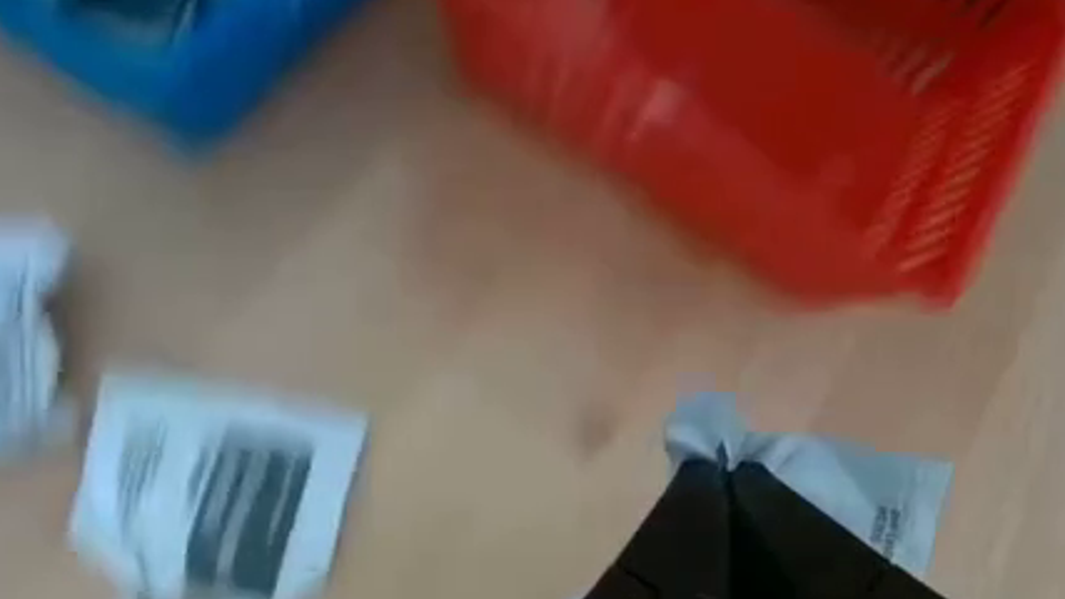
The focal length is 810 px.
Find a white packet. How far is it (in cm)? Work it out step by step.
Pixel: (218, 470)
Endpoints: (84, 472), (337, 529)
Size in the image = √((337 − 84)² + (529 − 472)²) = 259 px
Physical size ≈ 5.4 cm
Distance = focal length × physical size ÷ size in the image = 810 × 5.4 ÷ 259 = 16.9 cm
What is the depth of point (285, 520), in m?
0.180
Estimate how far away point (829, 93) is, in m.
0.255
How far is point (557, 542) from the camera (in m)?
0.199
